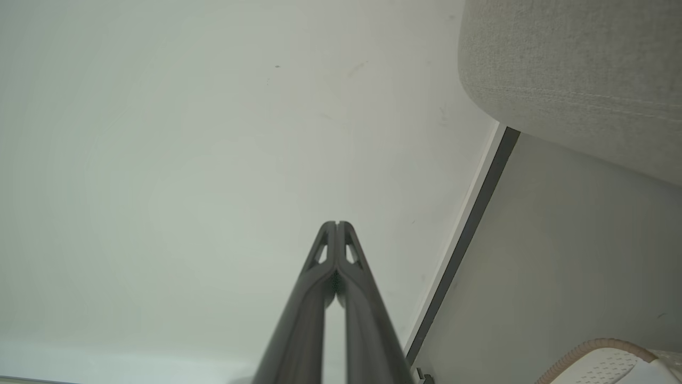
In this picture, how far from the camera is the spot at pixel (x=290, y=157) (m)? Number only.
0.631
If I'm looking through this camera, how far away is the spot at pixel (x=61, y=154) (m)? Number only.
0.581
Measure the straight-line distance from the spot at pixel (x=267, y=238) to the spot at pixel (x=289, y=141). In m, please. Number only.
0.285
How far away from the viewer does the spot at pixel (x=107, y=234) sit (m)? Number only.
0.689
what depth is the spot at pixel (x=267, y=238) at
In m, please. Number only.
0.737
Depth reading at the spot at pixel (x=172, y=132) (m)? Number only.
0.583
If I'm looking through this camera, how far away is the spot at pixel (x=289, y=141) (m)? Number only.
0.613
